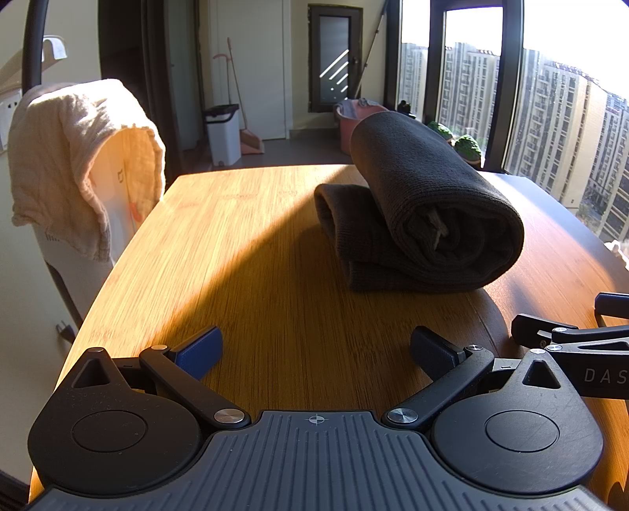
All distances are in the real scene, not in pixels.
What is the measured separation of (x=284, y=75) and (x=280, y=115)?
34.5 centimetres

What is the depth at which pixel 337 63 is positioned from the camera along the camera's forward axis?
2069 millimetres

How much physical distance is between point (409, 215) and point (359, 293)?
5.9 centimetres

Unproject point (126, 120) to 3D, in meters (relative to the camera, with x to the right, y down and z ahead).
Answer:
(-0.160, -0.116, 0.186)

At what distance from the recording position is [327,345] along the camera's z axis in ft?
0.482

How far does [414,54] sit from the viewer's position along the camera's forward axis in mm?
1795

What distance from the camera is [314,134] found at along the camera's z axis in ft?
7.751

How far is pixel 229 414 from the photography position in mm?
62

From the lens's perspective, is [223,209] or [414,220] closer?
[414,220]

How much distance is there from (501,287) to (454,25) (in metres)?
1.888

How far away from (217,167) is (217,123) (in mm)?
297

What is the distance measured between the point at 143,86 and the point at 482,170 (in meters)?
1.734

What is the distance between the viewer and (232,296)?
173mm

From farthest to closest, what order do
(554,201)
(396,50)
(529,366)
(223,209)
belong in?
(396,50) → (554,201) → (223,209) → (529,366)

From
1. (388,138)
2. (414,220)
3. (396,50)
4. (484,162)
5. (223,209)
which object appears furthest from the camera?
(396,50)

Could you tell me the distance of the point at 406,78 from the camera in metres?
1.993

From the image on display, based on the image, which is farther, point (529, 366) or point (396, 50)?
point (396, 50)

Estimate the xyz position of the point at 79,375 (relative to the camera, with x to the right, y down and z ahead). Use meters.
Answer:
(-0.076, 0.036, 0.064)

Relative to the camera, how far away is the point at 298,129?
237.0cm

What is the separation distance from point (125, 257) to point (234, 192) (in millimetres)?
132

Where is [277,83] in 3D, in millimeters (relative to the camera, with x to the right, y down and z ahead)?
(-336, -1405, 2041)

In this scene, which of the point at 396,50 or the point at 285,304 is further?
the point at 396,50

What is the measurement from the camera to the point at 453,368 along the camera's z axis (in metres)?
0.087
